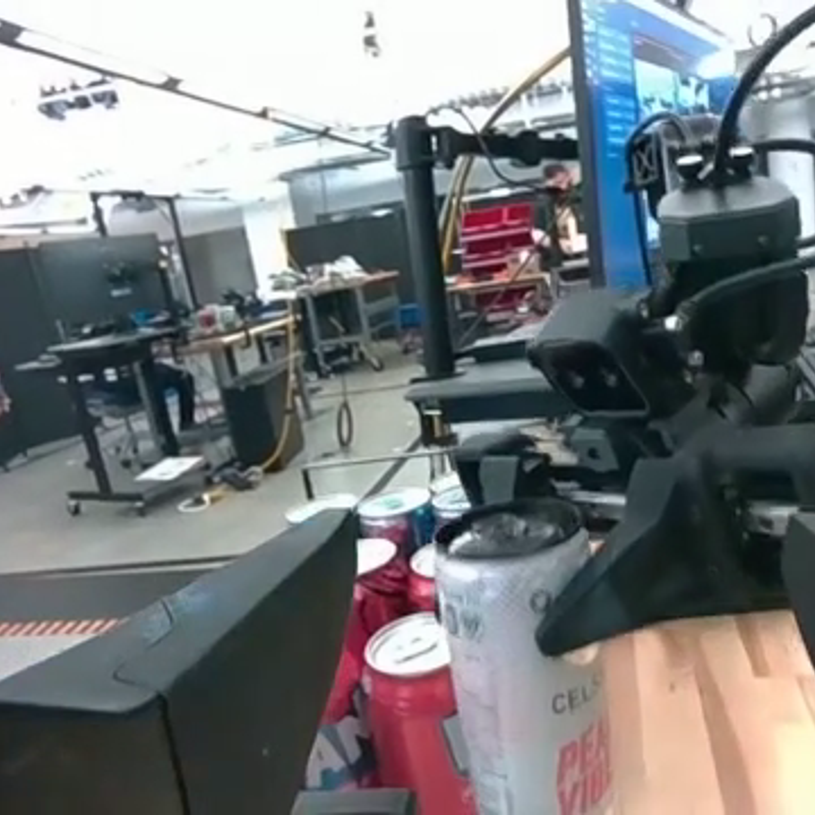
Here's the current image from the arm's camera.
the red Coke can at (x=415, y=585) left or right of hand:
Left.
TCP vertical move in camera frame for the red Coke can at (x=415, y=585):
Down.
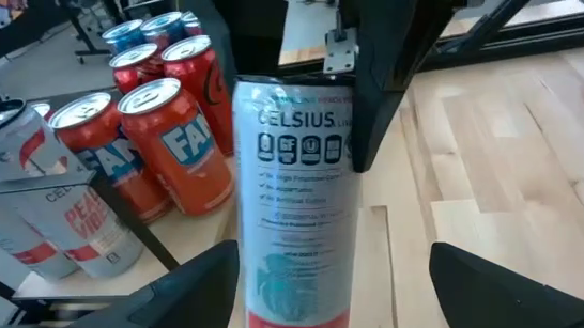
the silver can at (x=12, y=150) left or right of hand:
Left.
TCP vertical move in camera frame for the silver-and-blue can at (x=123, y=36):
Up.
